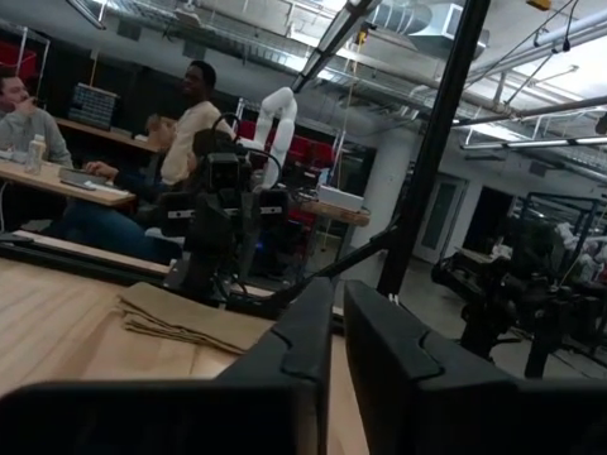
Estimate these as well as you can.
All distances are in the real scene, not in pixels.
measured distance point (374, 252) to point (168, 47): 4.96 m
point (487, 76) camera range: 4.61 m
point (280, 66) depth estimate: 5.06 m
